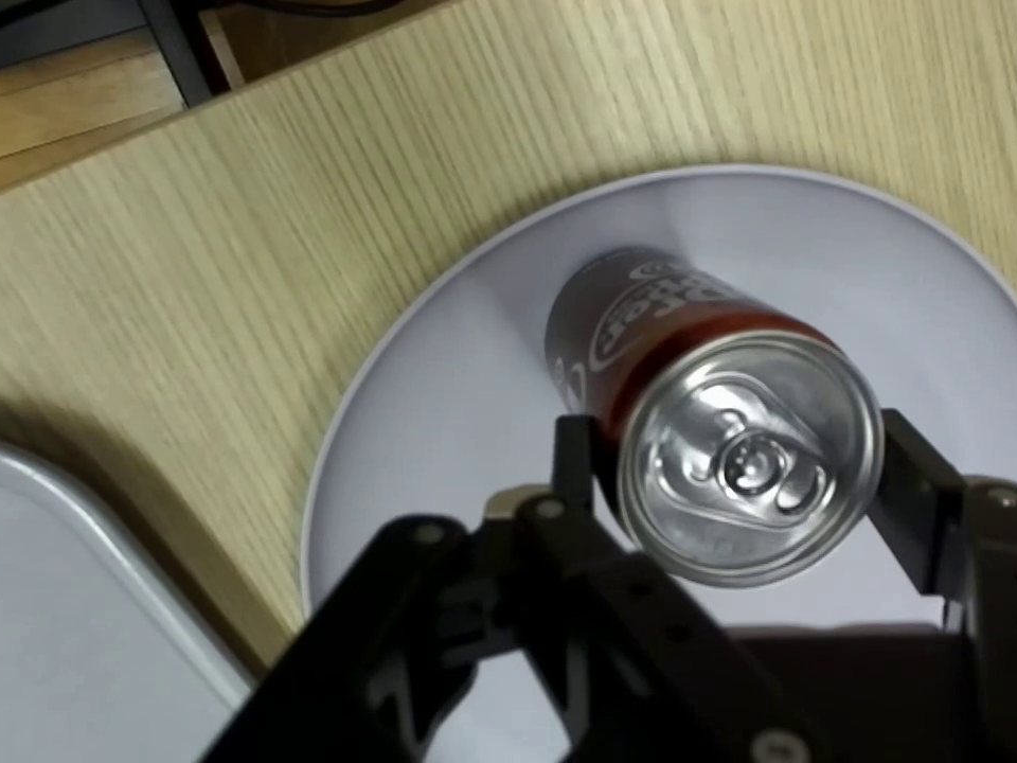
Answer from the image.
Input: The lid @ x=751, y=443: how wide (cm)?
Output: approximately 5.1 cm
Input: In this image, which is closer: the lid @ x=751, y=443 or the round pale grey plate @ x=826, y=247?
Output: the lid
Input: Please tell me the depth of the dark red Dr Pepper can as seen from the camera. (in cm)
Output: approximately 14.9 cm
